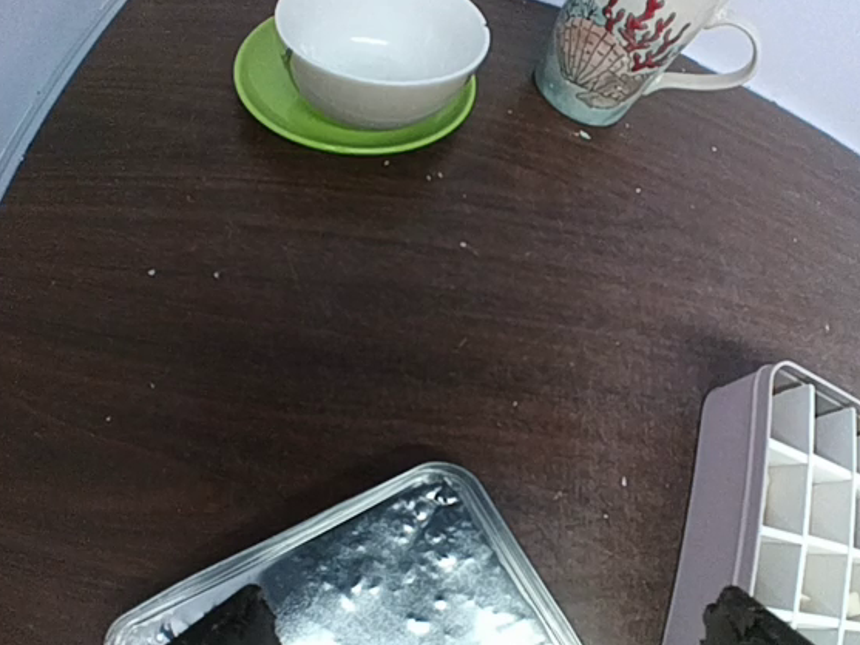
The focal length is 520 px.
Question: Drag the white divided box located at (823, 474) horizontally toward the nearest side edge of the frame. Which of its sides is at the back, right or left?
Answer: left

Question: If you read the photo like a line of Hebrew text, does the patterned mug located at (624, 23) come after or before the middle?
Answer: before

